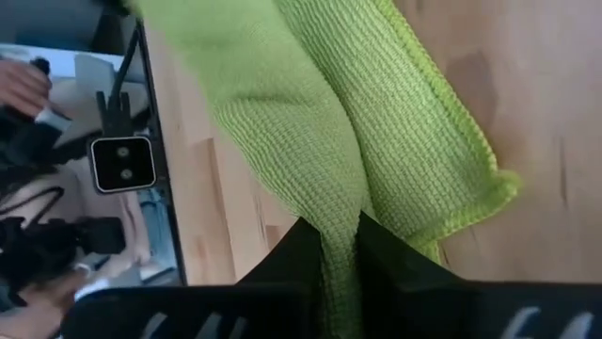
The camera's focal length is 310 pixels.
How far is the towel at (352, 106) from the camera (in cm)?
9.8
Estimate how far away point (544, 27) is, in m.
0.071
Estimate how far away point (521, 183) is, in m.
0.079
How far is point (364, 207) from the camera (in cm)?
10.0
